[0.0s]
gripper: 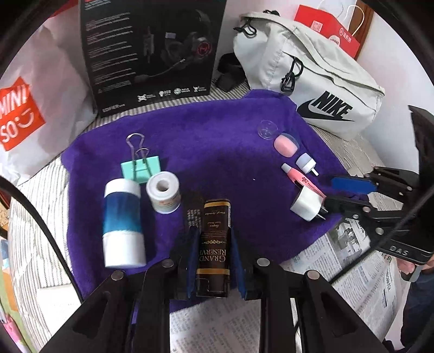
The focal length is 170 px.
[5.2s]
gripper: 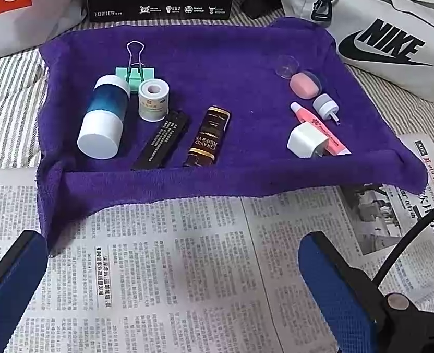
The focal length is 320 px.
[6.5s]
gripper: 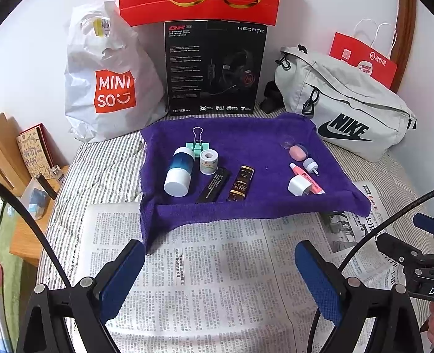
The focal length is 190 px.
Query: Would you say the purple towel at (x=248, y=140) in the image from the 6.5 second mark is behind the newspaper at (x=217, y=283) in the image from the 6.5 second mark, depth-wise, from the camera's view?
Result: Yes
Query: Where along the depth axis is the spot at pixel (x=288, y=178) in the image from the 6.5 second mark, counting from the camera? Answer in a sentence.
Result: The z-distance from the camera to the spot at pixel (x=288, y=178) in the image from the 6.5 second mark is 0.315 meters.
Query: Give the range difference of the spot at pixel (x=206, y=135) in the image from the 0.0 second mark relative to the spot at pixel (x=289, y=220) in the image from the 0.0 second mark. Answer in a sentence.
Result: The depth of the spot at pixel (x=206, y=135) in the image from the 0.0 second mark exceeds that of the spot at pixel (x=289, y=220) in the image from the 0.0 second mark by 0.045 meters.
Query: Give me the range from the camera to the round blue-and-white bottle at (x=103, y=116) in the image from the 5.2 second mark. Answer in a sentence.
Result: As far as I can tell, the round blue-and-white bottle at (x=103, y=116) in the image from the 5.2 second mark is 0.251 meters from the camera.
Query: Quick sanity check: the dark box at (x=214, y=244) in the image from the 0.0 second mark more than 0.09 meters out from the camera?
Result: Yes
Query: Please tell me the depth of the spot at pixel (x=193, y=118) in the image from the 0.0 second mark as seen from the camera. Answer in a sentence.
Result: The range from the camera to the spot at pixel (x=193, y=118) in the image from the 0.0 second mark is 0.209 meters.
